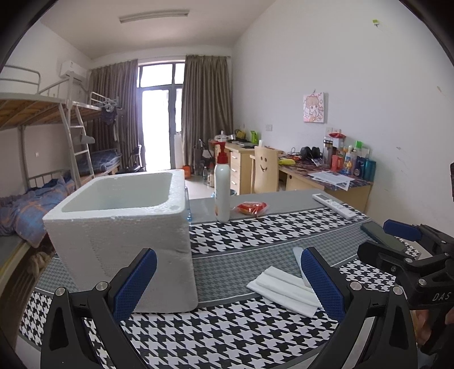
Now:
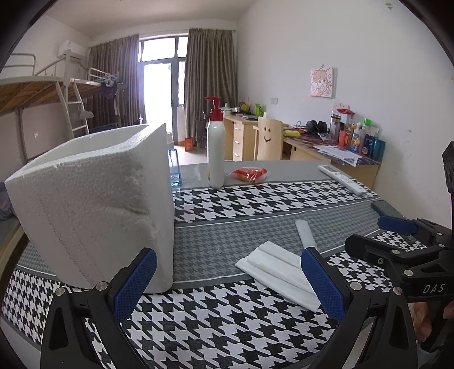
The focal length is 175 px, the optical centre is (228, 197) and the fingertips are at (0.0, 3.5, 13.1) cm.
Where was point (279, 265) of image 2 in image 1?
[282, 284]
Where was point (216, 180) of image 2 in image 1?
[223, 215]
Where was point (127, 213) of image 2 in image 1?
[174, 253]
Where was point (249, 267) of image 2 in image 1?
[258, 287]
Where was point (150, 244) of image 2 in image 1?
[188, 274]
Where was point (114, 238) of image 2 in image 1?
[160, 270]
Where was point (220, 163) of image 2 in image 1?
[226, 201]
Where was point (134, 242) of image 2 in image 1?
[177, 273]
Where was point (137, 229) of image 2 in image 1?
[180, 264]
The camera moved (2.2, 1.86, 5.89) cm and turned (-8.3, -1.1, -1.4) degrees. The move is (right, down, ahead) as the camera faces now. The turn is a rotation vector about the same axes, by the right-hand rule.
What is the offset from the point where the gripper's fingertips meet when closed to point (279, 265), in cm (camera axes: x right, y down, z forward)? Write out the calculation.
Match in image 1: (282, 284)
Lens distortion: too large to triangulate
Estimated depth ≈ 20.2 cm
Right of the camera ≈ 6.5 cm
Down from the camera ≈ 8.5 cm
Offset = (right, down, depth) - fingertips = (6.5, 8.5, 20.2) - (0.0, 3.5, 13.1) = (6.5, 5.0, 7.1) cm
Would the fingertips close on that exact spot? no
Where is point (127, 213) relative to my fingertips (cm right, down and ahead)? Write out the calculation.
Match in image 1: (174, 253)
Lens distortion: too large to triangulate
Estimated depth ≈ 11.1 cm
Right of the camera ≈ -7.3 cm
Down from the camera ≈ 1.1 cm
Offset = (right, down, depth) - fingertips = (-7.3, 1.1, 11.1) - (0.0, 3.5, 13.1) = (-7.3, -2.4, -2.0) cm
Would the fingertips close on that exact spot? no
